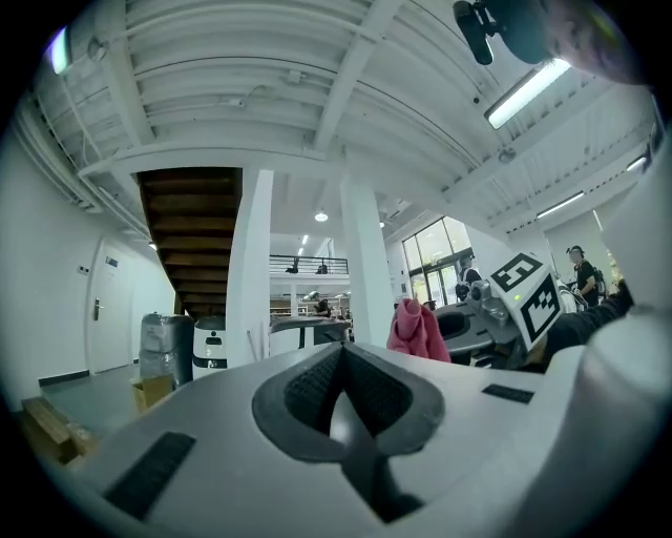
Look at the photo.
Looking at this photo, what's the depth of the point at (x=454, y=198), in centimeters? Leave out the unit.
187
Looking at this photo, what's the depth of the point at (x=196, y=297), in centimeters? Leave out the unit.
211
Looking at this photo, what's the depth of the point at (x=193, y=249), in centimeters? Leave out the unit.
167
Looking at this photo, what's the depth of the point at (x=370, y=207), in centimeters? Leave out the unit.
125
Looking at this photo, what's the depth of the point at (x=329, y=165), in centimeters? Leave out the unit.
133
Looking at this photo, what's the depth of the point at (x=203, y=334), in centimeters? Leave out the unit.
124
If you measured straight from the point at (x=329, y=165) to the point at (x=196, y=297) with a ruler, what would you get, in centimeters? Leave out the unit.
284
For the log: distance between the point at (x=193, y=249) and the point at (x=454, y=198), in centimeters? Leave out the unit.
364
